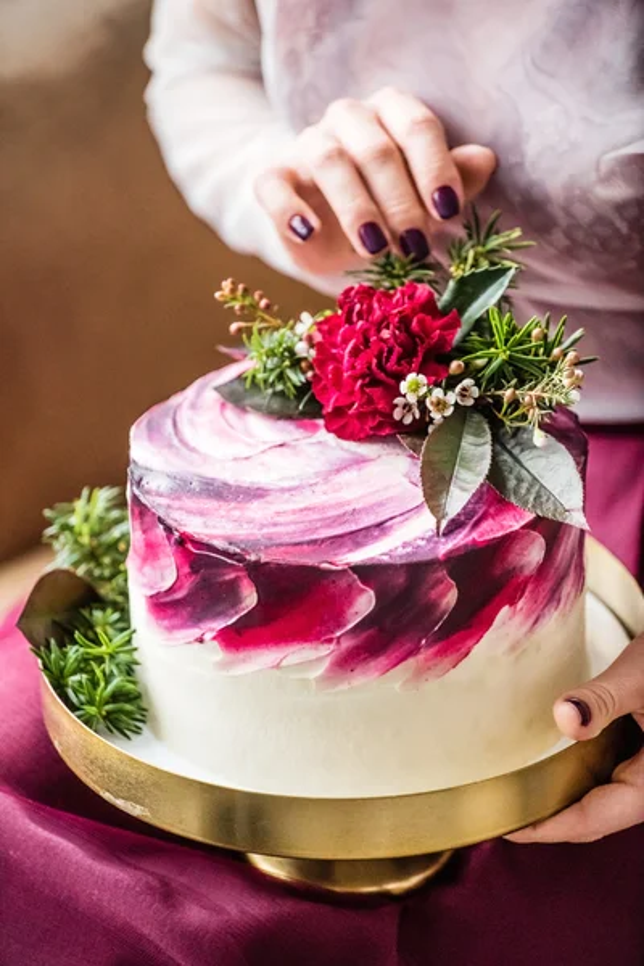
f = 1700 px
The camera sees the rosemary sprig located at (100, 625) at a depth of 656 mm.
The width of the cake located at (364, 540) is 160 mm.
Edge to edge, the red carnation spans 60 mm.
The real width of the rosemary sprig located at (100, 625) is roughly 36 mm.
